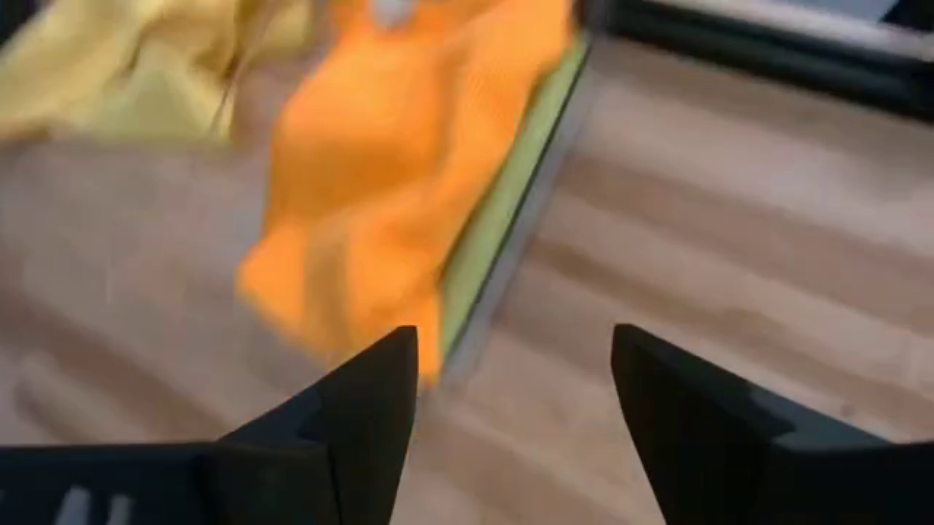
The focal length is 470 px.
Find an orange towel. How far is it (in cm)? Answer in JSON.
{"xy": [400, 118], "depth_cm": 22.1}
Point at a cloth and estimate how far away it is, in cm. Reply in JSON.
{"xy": [114, 64], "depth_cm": 35.7}
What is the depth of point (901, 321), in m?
0.226
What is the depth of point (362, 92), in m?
0.223
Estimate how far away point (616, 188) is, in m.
0.268
